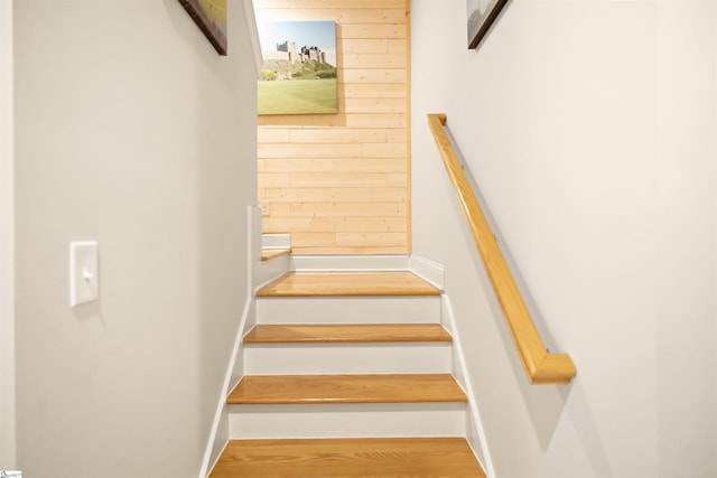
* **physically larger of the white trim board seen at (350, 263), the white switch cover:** the white trim board
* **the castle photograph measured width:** 0.71 m
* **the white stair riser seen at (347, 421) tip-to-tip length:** 0.91 m
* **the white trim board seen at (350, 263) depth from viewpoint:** 3.55 m
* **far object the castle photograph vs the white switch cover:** the castle photograph
